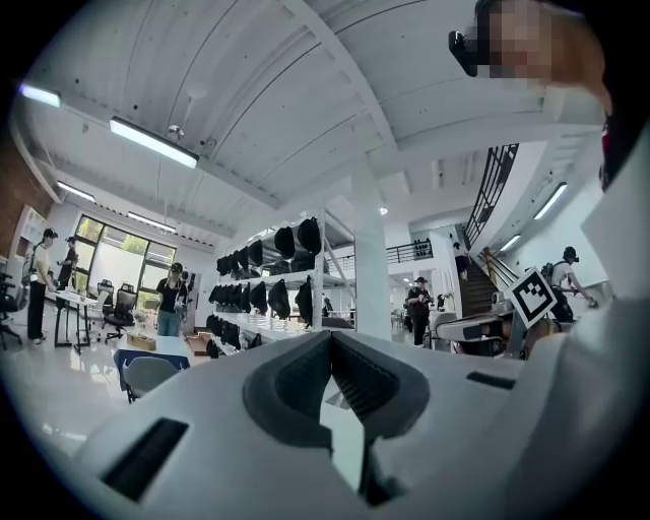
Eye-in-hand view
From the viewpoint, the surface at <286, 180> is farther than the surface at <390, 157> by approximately 0.61 meters.
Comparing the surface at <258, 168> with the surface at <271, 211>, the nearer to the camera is the surface at <258, 168>.
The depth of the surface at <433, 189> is 4.64 meters.
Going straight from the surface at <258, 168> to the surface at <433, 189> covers 5.69 meters.
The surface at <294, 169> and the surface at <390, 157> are 1.19 meters apart.
